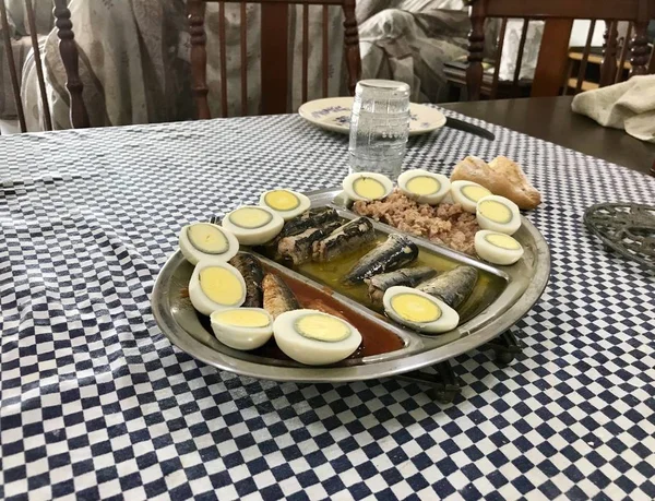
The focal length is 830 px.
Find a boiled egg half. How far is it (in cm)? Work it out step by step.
Position in the image: (314, 336)
Edges: (273, 330), (359, 344)
Span in the image = sqrt((359 - 273)**2 + (344 - 330)**2) = 87 px
Physical span ~ 6.3 cm
Depth = focal length * physical span / span in the image = 830 * 6.3 / 87 = 60.1 cm
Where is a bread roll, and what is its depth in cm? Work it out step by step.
Position in the image: (499, 179)
Edges: (459, 163), (540, 197)
Span in the image = sqrt((540 - 459)**2 + (197 - 163)**2) = 88 px
Physical span ~ 9.8 cm
Depth = focal length * physical span / span in the image = 830 * 9.8 / 88 = 92.4 cm
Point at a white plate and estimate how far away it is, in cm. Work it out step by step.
Position in the image: (342, 116)
Edges: (298, 111), (444, 120)
Span in the image = sqrt((444 - 298)**2 + (120 - 111)**2) = 146 px
Physical span ~ 21.3 cm
Depth = focal length * physical span / span in the image = 830 * 21.3 / 146 = 121.1 cm
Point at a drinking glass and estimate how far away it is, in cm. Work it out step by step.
Position in the image: (379, 127)
Edges: (376, 171), (383, 80)
Span in the image = sqrt((383 - 376)**2 + (171 - 80)**2) = 91 px
Physical span ~ 10.6 cm
Depth = focal length * physical span / span in the image = 830 * 10.6 / 91 = 96.7 cm
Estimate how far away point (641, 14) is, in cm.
151.4
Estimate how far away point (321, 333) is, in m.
0.602
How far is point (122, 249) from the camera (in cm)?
78.4
